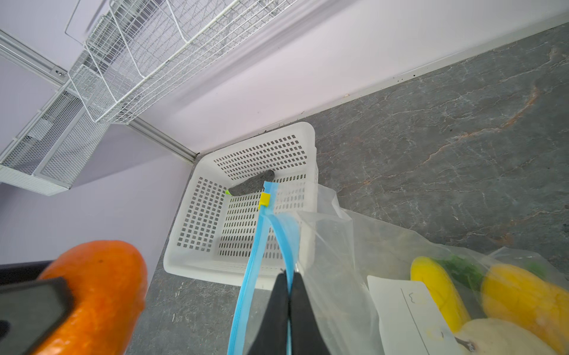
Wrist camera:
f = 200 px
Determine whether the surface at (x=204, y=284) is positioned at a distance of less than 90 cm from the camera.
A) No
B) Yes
B
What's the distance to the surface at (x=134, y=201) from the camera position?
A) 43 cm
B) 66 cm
B
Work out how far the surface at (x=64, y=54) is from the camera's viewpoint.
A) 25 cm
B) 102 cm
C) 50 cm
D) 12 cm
C
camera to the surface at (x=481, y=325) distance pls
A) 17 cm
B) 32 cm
A
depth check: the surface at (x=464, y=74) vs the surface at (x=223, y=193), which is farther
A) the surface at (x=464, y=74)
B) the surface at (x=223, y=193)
B
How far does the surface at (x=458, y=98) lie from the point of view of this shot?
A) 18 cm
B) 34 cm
B
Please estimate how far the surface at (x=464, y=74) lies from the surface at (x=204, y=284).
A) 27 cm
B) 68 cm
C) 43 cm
B
